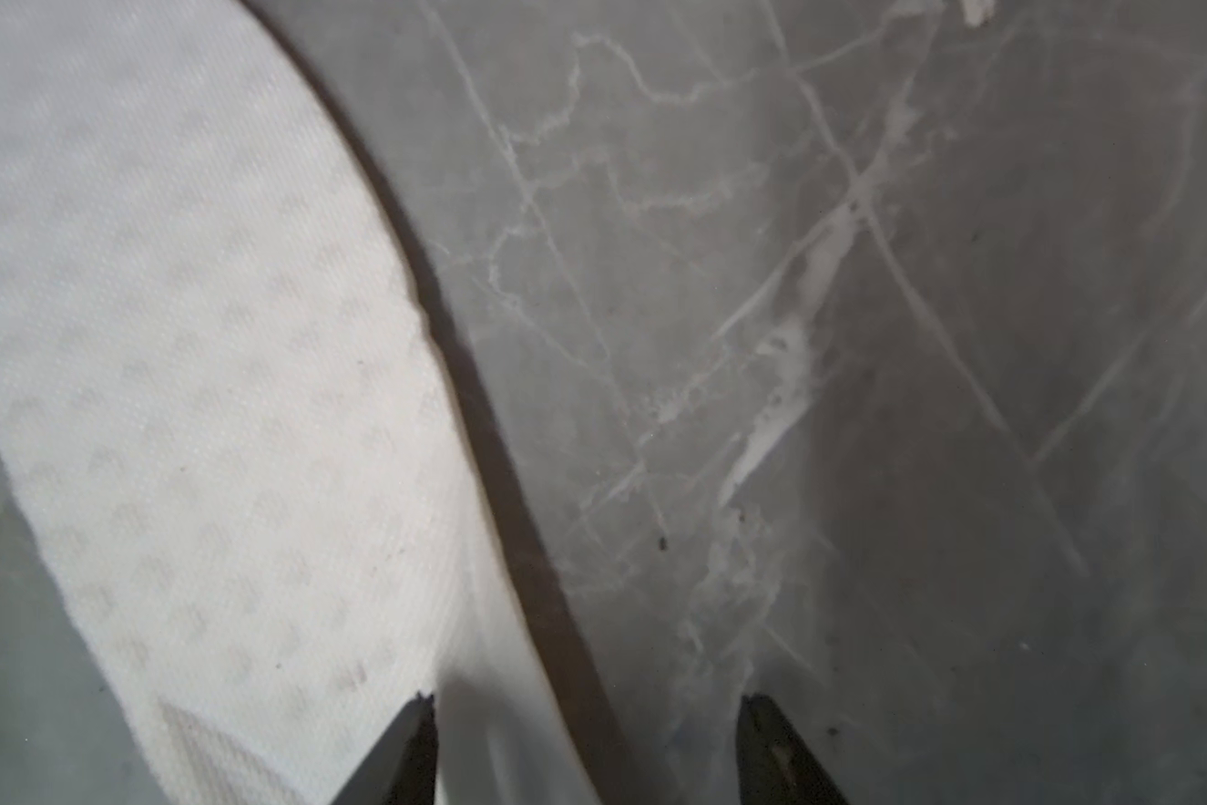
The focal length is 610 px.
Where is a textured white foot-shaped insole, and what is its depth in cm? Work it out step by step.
Pixel: (202, 359)
Edge pixels: (43, 557), (450, 395)
Apparent size = √((450 − 43)² + (557 − 395)²) = 438 px
Real size ≈ 7.4 cm
Distance from the camera = focal length × real size / apparent size = 610 × 7.4 / 438 = 10.3 cm
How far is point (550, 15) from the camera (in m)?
0.099
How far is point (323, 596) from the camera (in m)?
0.101
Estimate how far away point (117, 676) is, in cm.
10.6
